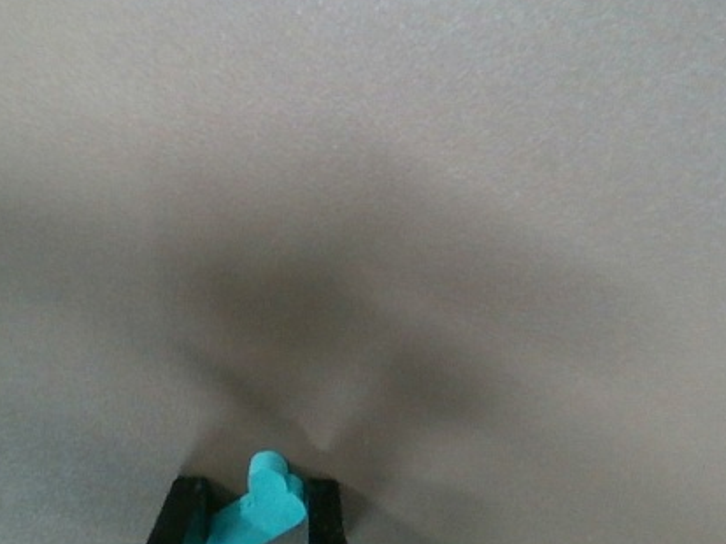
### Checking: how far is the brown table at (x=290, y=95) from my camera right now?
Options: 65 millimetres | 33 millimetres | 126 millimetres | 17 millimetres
126 millimetres

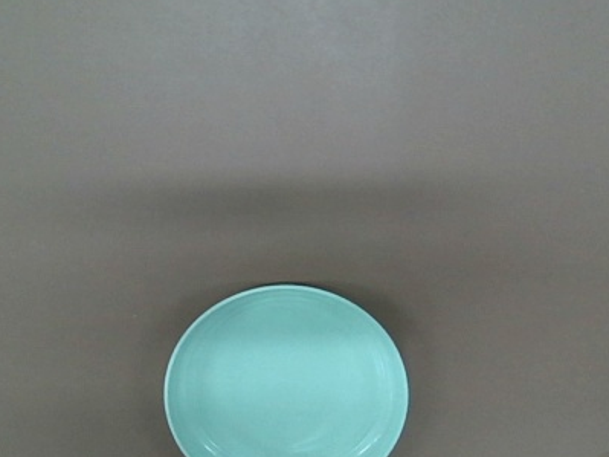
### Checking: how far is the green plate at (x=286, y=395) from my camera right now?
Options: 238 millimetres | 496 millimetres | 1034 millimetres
496 millimetres

